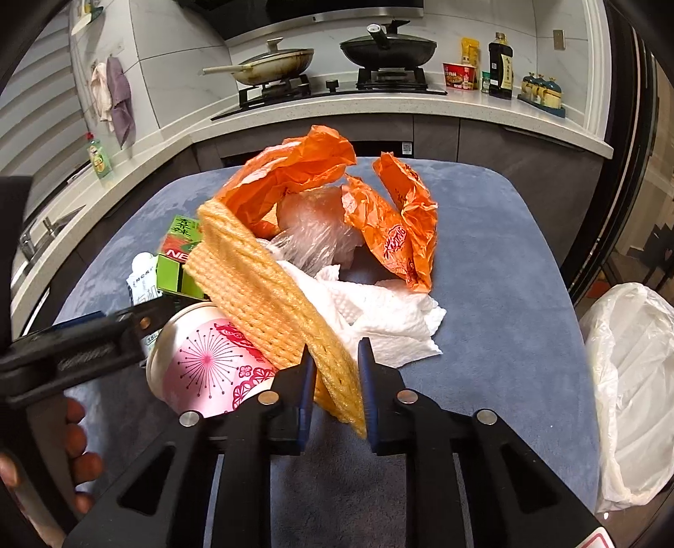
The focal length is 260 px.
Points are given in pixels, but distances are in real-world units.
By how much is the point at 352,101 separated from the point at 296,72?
0.397 m

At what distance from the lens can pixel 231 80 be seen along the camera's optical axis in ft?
3.001

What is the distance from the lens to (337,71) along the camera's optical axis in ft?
2.886

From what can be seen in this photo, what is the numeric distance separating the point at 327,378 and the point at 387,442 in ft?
0.146

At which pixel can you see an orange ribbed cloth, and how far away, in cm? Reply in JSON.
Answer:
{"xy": [261, 291], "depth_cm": 12.8}

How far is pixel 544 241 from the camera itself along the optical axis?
226 millimetres

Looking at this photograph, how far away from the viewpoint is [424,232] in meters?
0.154

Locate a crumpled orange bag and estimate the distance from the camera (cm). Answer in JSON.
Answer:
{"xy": [303, 169], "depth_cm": 16.1}

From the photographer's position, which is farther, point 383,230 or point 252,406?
point 383,230

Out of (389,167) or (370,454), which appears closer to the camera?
(370,454)

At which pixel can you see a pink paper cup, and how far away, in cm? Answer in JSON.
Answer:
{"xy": [207, 358], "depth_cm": 12.3}

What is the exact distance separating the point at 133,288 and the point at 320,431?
189 mm

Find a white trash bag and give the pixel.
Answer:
(632, 380)

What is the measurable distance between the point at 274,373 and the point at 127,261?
330 millimetres

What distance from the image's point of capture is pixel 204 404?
0.111 m

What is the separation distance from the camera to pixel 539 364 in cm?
14.3

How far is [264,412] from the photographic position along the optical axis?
6.9 centimetres

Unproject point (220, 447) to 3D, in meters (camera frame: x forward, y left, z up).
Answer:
(0.062, 0.035, -0.049)

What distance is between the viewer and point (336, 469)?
0.404 feet

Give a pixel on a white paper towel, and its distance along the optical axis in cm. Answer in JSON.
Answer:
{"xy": [379, 312], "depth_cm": 13.8}

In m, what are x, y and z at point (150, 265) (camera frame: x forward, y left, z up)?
(0.190, 0.168, 0.017)

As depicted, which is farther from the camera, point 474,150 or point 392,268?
point 474,150
